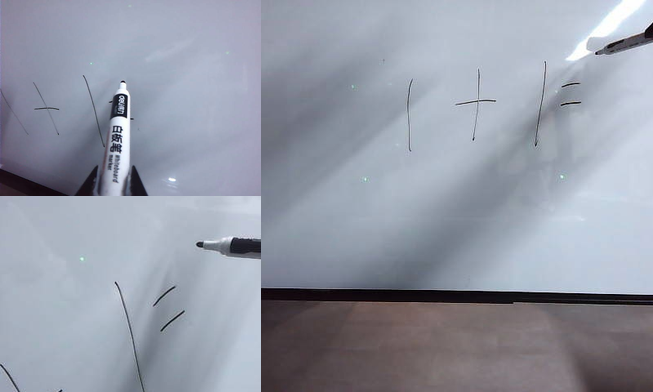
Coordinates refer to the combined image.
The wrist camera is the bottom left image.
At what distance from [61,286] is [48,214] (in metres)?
0.05

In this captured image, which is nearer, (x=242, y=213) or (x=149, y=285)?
(x=149, y=285)

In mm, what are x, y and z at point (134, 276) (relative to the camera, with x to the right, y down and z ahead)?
(3, -14, 307)

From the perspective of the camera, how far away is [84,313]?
0.29 metres

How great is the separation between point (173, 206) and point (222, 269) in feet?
0.29

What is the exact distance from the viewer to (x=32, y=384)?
0.28 m

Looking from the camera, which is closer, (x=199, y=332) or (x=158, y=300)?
(x=158, y=300)

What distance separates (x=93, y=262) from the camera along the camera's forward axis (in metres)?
0.28

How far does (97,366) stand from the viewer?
311 mm

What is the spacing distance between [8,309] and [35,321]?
0.80 inches

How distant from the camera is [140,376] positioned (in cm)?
34.0

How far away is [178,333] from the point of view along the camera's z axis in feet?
1.15

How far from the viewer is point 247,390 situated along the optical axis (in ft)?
1.45

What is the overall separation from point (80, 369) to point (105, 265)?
0.09m

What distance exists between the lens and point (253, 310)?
0.41m

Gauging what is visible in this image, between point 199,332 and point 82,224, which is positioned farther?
point 199,332

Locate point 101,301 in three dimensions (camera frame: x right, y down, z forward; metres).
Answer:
(-0.022, 0.006, 0.297)

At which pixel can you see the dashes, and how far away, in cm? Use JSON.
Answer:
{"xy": [171, 320], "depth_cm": 34.2}
